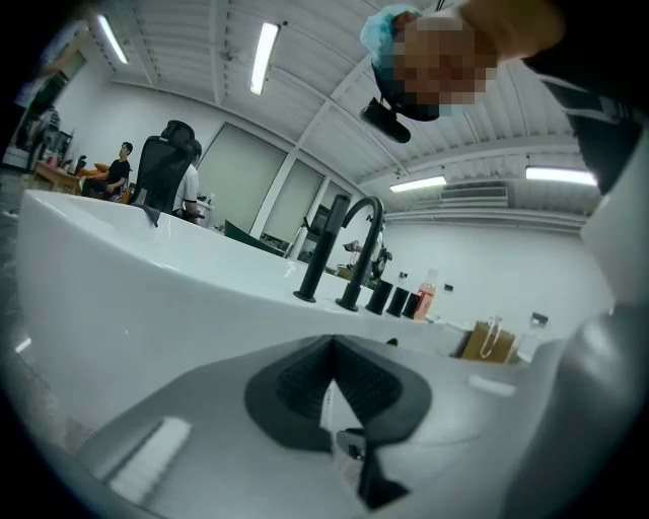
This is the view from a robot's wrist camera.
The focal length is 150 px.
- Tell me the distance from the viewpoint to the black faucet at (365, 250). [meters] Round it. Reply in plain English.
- From where the picture was taken, the black faucet at (365, 250) is about 0.3 m away.
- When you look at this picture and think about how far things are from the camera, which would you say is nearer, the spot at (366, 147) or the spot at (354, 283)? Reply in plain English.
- When the spot at (366, 147) and the spot at (354, 283) are compared by distance to the camera, the closer is the spot at (354, 283).
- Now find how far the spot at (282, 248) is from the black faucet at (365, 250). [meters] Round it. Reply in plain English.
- The distance separating the black faucet at (365, 250) and the spot at (282, 248) is roughly 3.1 m.
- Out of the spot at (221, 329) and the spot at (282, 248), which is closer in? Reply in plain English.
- Of the spot at (221, 329) and the spot at (282, 248), the shallower in depth is the spot at (221, 329).
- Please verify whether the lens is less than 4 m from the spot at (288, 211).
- yes
